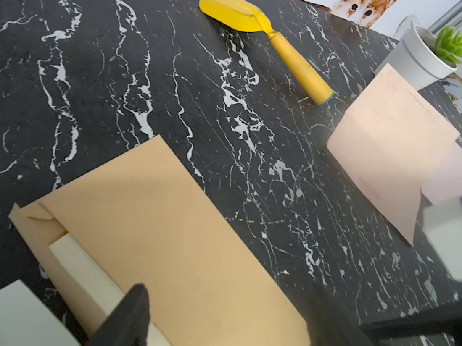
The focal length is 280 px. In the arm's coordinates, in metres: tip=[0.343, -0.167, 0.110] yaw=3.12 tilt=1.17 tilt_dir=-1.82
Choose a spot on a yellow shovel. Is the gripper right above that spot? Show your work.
Yellow shovel: at (225, 7)
Spot straight below the gripper: (150, 327)
Gap right in the picture ≈ 0.031 m
Gap up in the picture ≈ 0.308 m
Picture right, in the arm's axes = (cos(yaw), sin(yaw)) = (cos(3.12), sin(3.12)) = (-1.000, 0.022)
Picture up, in the arm's axes = (-sin(yaw), cos(yaw)) = (-0.022, -1.000)
Move = gap right × picture right + gap up × picture up = 0.031 × (-1.000, 0.022) + 0.308 × (-0.022, -1.000) = (-0.038, -0.307) m
New position = tip + move = (0.343, -0.167) + (-0.038, -0.307) = (0.305, -0.474) m
Length of the move = √((-0.038)² + (-0.307)²) = 0.309 m
Lined up (within 0.02 m)? 0.309 ≥ 0.02, so no
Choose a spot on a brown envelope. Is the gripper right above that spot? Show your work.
Brown envelope: at (138, 213)
Spot straight below the gripper: (150, 327)
Gap right in the picture ≈ -0.019 m
Gap up in the picture ≈ 0.061 m
Picture right, in the arm's axes = (cos(yaw), sin(yaw)) = (cos(3.12), sin(3.12)) = (-1.000, 0.022)
Picture up, in the arm's axes = (-sin(yaw), cos(yaw)) = (-0.022, -1.000)
Move = gap right × picture right + gap up × picture up = -0.019 × (-1.000, 0.022) + 0.061 × (-0.022, -1.000) = (0.018, -0.061) m
New position = tip + move = (0.343, -0.167) + (0.018, -0.061) = (0.361, -0.228) m
Length of the move = √(0.018² + (-0.061)²) = 0.064 m
Lined up (within 0.02 m)? 0.064 ≥ 0.02, so no
